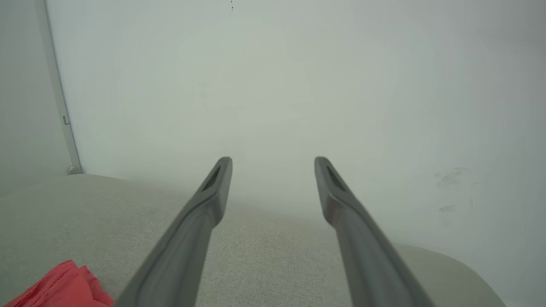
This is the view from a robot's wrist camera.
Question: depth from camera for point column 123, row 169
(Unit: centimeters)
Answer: Around 86.1cm

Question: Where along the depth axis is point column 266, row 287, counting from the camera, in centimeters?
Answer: Around 30.9cm

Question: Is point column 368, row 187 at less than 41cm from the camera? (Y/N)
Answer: N

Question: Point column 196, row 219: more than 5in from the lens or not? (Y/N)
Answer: N

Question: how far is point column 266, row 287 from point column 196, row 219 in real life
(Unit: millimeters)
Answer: Around 299mm

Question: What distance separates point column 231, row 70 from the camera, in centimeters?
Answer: Around 62.2cm

